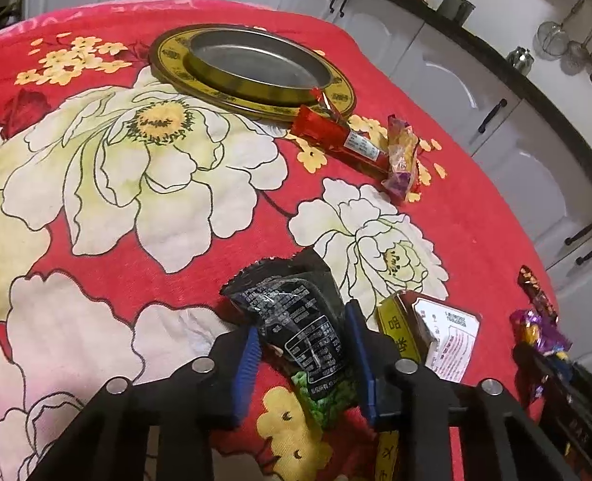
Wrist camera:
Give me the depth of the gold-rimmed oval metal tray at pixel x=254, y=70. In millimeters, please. Approximately 235 millimeters
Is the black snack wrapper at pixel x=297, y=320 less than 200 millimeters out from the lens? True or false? True
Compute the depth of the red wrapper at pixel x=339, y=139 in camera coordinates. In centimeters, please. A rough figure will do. Approximately 19 centimeters
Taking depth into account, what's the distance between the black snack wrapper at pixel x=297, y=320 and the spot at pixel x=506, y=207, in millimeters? Approximately 340 millimeters
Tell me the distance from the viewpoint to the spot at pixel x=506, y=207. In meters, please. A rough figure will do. Approximately 0.30 meters
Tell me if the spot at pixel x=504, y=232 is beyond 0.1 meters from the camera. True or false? True
